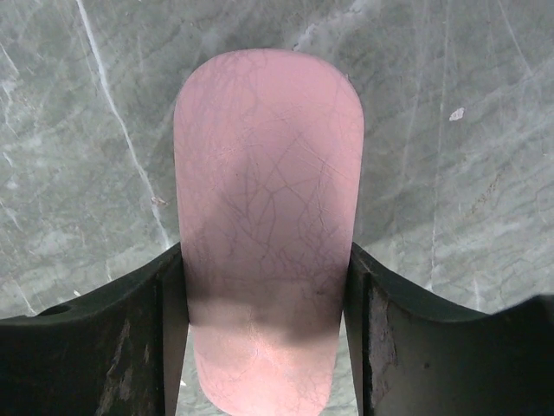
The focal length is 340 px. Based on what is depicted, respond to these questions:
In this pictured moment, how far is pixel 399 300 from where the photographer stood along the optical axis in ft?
0.257

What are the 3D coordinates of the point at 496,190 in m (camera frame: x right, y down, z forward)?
(0.090, -0.006, 0.143)

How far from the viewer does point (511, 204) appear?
14.5 centimetres

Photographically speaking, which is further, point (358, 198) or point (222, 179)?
point (358, 198)

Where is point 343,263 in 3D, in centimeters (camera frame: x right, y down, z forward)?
(2.0, 2.0, 11.7)

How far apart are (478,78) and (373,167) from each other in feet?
0.162

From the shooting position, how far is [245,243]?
10.7 centimetres

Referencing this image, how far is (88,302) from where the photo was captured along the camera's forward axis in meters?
0.079

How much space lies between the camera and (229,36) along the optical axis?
4.67 inches

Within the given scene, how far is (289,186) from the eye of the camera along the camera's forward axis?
100 millimetres

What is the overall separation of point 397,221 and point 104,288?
0.376 feet

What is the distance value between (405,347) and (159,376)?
0.229 feet

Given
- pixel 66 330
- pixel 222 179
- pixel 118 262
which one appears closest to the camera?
pixel 66 330

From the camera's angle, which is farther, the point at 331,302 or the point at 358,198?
the point at 358,198

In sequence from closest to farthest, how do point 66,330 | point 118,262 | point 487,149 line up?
1. point 66,330
2. point 487,149
3. point 118,262

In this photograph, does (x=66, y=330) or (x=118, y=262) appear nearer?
(x=66, y=330)

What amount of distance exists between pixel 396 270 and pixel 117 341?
0.399ft

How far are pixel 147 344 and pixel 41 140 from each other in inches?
3.77

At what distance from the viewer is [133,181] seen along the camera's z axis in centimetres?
14.0

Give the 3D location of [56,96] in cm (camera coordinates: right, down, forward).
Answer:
(-8.5, -4.1, 12.6)

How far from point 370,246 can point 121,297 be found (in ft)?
0.347

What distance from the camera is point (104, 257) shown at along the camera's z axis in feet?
0.510

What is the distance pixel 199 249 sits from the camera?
0.113 m
